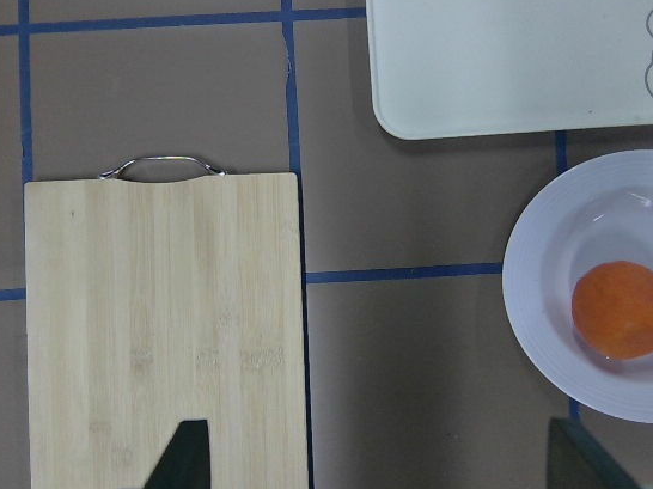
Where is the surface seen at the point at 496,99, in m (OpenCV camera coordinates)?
(0.153, -0.130, 0.495)

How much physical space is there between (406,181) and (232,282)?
0.18 meters

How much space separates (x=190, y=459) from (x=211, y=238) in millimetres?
369

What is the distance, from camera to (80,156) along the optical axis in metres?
0.50

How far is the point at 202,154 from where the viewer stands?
499 millimetres

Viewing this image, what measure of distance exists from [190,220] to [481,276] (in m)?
0.26

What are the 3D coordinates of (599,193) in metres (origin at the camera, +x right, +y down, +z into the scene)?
(0.232, -0.044, 0.468)

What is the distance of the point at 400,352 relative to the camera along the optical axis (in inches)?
19.54

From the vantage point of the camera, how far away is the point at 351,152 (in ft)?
1.63

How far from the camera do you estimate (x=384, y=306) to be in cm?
49.7

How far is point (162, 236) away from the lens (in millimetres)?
487

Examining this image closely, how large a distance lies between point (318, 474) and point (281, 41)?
389 millimetres

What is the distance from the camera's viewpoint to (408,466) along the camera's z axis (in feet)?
1.63

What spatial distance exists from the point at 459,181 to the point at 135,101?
0.987 ft

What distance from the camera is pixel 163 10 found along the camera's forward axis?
0.50 m

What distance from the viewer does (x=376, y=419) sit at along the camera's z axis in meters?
0.50

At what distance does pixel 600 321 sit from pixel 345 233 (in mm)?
228

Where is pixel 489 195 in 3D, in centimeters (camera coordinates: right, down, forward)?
(14.7, -4.4, 49.8)
